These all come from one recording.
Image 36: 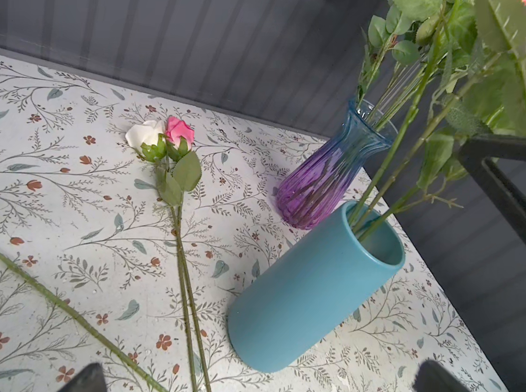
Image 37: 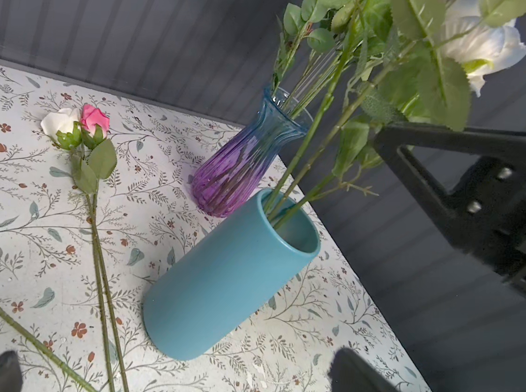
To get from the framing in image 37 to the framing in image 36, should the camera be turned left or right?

Left.

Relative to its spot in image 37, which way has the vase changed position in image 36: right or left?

Right.

